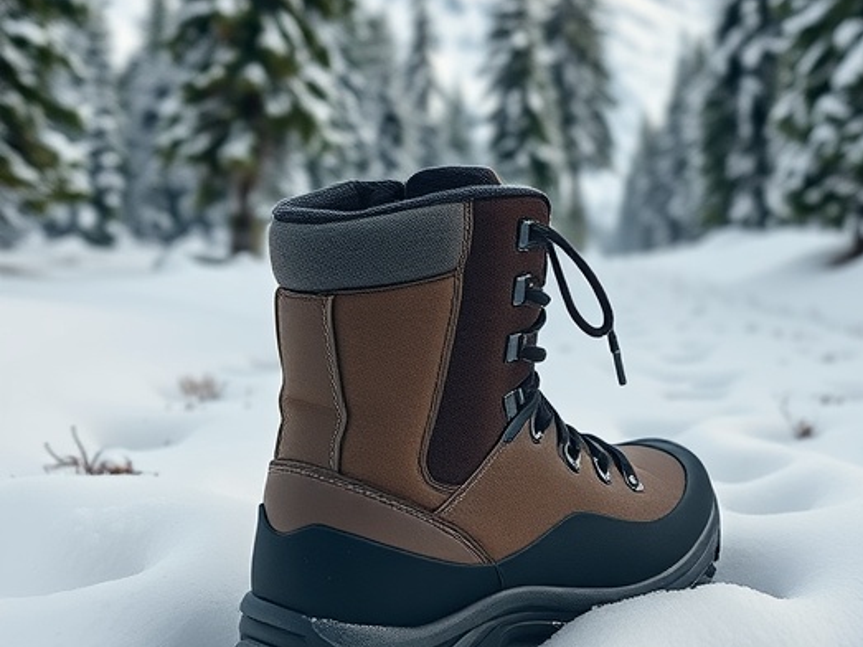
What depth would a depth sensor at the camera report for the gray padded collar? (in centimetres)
58.2
